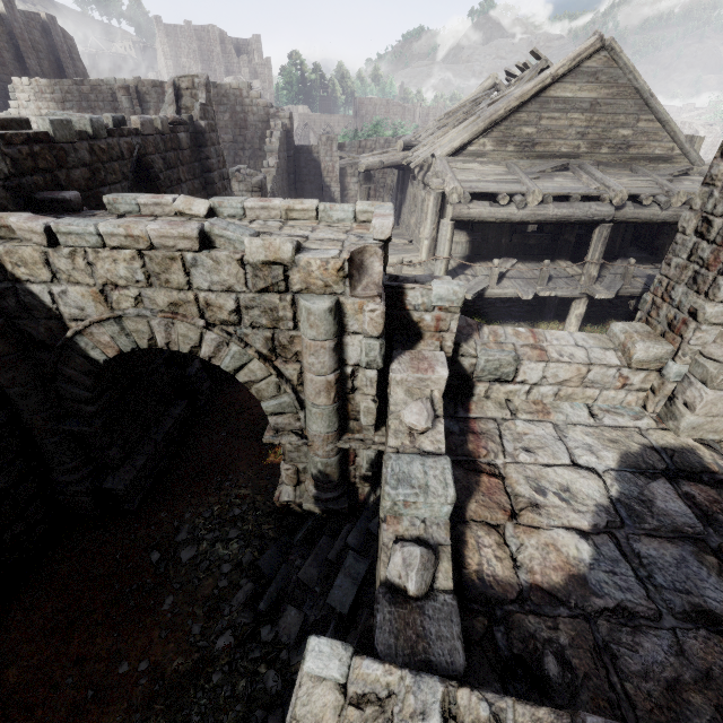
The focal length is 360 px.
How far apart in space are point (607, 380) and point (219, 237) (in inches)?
247

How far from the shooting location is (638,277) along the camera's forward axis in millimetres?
11758

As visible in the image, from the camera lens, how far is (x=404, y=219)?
54.0 feet

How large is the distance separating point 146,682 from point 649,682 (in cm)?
557

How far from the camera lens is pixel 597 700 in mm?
3021

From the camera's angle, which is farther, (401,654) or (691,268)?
(691,268)

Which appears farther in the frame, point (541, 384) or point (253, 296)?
point (541, 384)

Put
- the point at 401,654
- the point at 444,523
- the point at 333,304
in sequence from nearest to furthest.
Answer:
1. the point at 401,654
2. the point at 444,523
3. the point at 333,304

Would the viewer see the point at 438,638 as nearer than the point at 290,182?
Yes

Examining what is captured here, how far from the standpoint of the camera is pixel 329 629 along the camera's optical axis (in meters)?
4.91

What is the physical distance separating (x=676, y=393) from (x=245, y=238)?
6729 mm

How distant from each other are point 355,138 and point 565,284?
36677 mm

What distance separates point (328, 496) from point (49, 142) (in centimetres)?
743

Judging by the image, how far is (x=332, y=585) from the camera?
5305mm

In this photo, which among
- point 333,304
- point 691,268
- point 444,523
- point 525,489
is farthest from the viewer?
point 691,268

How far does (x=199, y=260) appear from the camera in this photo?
4234mm

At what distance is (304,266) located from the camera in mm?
4188

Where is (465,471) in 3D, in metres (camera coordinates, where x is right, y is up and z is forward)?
(1.44, -1.52, 5.00)

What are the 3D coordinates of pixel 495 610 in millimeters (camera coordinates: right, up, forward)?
(1324, -2463, 3574)

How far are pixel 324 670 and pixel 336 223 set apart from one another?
5.20 metres

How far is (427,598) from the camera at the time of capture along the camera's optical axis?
3371mm

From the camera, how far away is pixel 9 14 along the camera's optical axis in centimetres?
2516

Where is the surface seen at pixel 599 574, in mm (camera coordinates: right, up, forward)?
(2548, -2281, 3873)
